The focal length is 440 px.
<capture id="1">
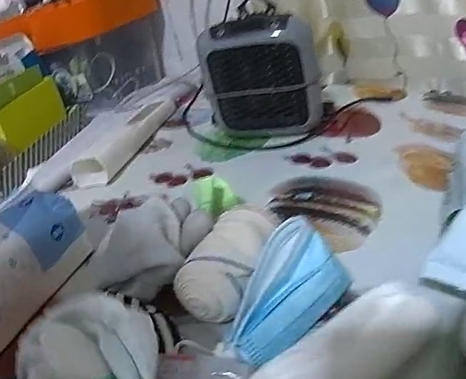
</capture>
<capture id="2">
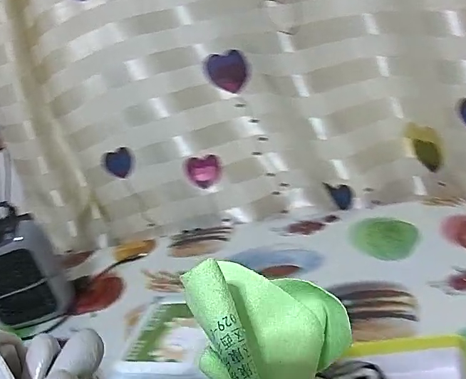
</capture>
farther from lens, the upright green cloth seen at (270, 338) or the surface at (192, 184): The surface at (192, 184)
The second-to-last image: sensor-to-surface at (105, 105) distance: 28.9 inches
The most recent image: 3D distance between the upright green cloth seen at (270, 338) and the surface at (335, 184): 20.4 inches
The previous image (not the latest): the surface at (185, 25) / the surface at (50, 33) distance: 9.4 inches
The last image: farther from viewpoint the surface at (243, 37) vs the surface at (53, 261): The surface at (243, 37)
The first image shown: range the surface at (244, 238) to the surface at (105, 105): 21.8 inches
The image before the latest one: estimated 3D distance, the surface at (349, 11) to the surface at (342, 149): 10.0 inches
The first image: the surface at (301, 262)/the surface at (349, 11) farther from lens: The surface at (349, 11)
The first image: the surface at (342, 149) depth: 16.8 inches
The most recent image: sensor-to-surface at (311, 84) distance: 22.0 inches
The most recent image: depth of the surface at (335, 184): 24.2 inches
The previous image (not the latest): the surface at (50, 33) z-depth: 25.7 inches
